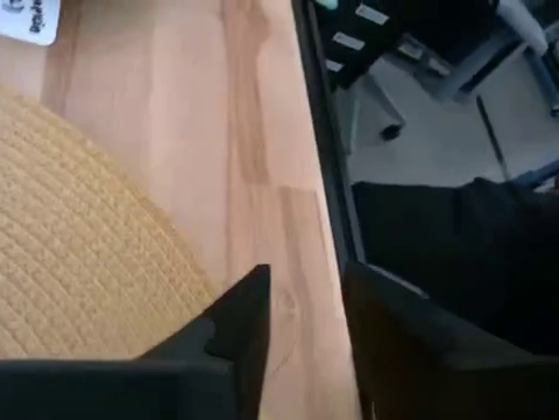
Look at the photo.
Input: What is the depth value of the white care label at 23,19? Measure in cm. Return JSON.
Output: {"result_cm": 14.7}
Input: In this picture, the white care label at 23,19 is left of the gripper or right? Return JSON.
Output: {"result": "left"}
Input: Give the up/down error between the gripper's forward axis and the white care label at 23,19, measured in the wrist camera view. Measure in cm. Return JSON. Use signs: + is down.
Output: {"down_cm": -7.7}
